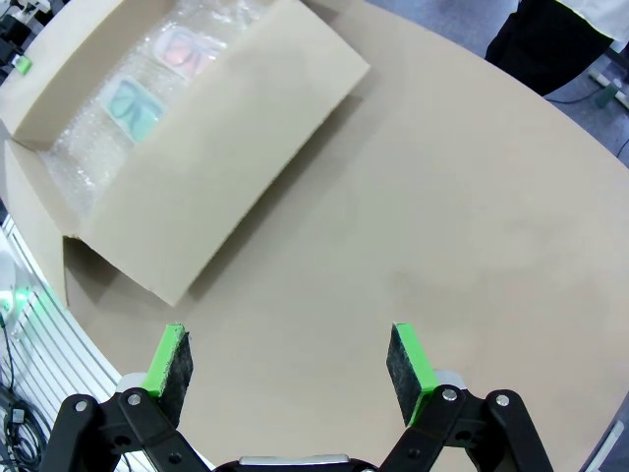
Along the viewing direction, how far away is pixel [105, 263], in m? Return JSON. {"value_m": 0.403}
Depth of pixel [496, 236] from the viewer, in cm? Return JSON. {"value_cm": 34.4}
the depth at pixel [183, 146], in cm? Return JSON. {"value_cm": 27.6}
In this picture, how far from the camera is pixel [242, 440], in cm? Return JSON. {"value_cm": 34.1}
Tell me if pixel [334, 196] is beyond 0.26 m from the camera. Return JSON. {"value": true}
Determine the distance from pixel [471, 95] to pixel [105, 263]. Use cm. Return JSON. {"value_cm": 50.4}
